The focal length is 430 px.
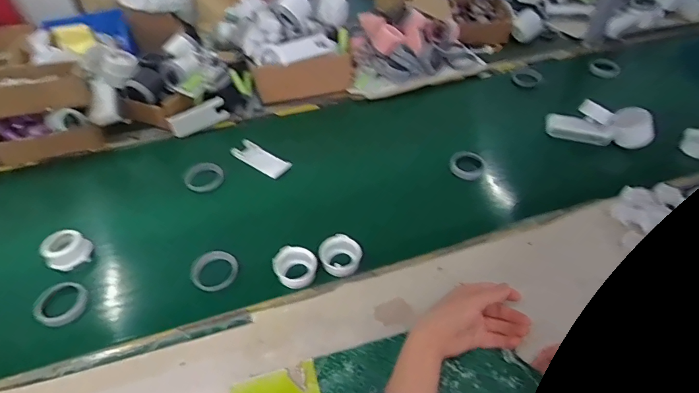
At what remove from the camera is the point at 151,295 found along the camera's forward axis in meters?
0.751

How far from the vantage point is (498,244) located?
604 mm

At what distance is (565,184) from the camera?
851 mm

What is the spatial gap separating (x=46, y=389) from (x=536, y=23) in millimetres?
1174

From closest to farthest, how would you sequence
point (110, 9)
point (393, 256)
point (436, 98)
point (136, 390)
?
point (136, 390) → point (393, 256) → point (436, 98) → point (110, 9)

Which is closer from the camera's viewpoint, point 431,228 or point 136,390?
point 136,390

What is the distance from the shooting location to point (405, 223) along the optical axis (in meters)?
0.807

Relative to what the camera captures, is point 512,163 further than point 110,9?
No

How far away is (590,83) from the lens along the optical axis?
38.25 inches

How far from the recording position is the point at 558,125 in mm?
785

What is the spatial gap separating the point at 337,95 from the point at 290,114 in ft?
0.337

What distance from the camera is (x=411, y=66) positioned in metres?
0.870

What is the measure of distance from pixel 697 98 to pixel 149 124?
1217mm

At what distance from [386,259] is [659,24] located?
35.08 inches

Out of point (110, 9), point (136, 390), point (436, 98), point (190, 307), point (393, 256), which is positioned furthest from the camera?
point (110, 9)

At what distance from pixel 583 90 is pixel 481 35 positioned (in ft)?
0.845

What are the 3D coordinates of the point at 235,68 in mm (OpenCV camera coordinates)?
(-223, -248, 838)

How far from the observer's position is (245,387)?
47.9 centimetres

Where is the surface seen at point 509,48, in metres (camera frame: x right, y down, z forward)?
(0.371, -0.343, 0.998)

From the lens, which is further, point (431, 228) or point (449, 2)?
point (449, 2)

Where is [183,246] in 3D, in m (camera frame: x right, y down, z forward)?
(-0.298, 0.089, 0.773)

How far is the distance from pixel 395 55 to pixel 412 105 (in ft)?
0.353

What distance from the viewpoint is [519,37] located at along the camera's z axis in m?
1.001
